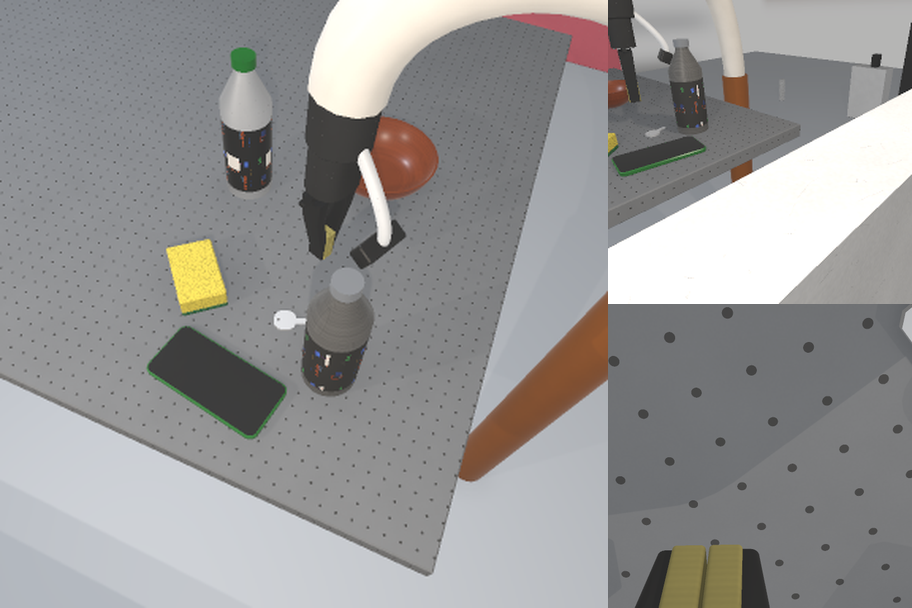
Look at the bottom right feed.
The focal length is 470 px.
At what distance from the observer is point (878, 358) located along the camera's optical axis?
0.448 feet

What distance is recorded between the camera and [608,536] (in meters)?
0.160

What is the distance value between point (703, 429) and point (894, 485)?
0.066 metres

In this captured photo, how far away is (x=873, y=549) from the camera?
6.65 inches

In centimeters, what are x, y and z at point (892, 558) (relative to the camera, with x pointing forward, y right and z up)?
(17.1, 4.8, -3.7)

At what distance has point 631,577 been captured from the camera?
0.169m

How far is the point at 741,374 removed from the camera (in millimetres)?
137

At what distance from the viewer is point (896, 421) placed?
146 mm

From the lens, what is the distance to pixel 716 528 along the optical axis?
161mm

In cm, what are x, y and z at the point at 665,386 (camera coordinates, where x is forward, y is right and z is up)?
(13.7, -2.8, 2.0)

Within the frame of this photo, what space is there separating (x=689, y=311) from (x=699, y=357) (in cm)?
1.3

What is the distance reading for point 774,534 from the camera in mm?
164

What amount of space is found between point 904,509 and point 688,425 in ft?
0.257

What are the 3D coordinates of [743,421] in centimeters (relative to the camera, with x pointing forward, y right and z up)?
(14.3, -0.5, 1.1)

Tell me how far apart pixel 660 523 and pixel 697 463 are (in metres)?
0.027

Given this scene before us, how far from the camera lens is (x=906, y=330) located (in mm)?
130
